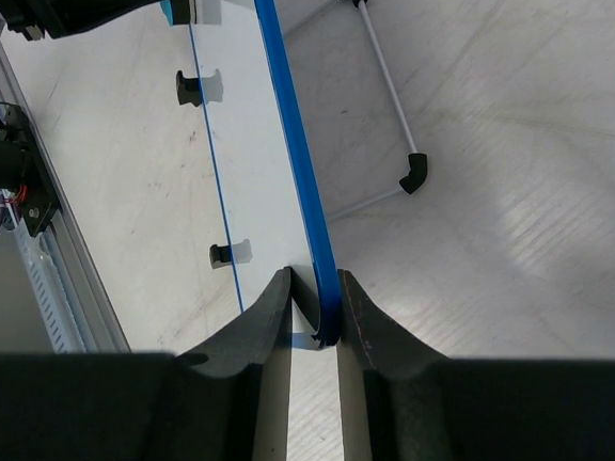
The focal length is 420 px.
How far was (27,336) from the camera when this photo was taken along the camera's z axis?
1.829 ft

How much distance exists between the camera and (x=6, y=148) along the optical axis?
525 millimetres

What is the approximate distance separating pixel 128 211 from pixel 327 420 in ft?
0.955

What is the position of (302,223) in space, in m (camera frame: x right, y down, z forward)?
(-0.001, -0.002, 0.123)

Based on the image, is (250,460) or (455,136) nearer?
(250,460)

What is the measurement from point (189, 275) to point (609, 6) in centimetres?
34.8

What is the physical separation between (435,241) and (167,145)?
0.904 ft

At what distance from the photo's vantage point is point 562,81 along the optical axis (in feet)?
0.708

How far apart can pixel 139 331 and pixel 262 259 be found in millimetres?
281

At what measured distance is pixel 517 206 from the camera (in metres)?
0.226

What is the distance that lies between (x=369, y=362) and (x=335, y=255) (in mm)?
221

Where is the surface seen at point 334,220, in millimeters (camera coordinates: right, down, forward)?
(19, -7, 292)

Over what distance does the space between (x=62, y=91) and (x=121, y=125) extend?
15.0cm

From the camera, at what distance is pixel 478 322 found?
23.5cm

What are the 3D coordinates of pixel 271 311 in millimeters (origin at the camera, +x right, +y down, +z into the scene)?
(-9, 20, 103)

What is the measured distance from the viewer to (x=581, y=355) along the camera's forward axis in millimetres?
206

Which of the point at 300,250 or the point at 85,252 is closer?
the point at 300,250

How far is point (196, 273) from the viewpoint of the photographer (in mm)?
372

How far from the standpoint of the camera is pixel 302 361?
0.304 m

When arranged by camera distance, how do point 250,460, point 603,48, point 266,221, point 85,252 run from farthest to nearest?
point 85,252 > point 603,48 > point 266,221 > point 250,460

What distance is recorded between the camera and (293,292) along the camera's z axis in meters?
0.136

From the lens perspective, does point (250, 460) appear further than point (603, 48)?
No

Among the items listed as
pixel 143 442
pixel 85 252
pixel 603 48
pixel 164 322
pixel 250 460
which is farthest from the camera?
pixel 85 252
